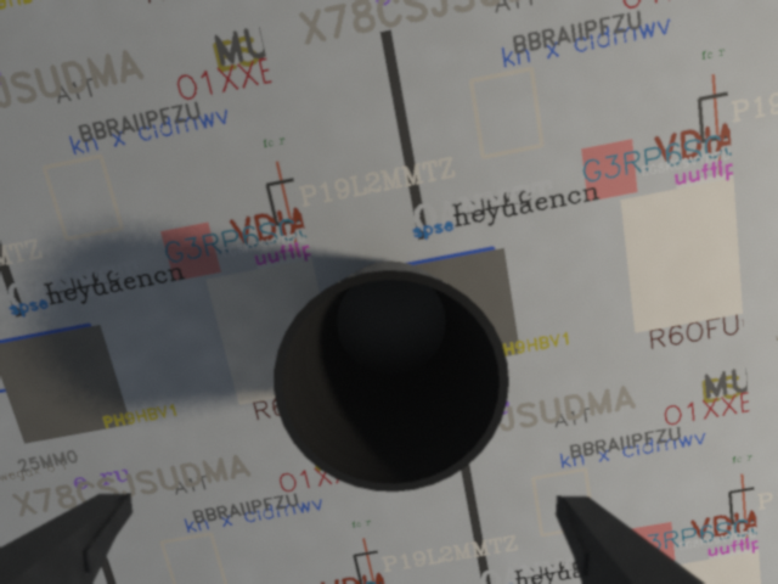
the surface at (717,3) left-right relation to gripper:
Right.
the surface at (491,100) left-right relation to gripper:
Right.
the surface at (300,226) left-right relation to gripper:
Left.
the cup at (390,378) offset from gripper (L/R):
Right: 0.9cm.
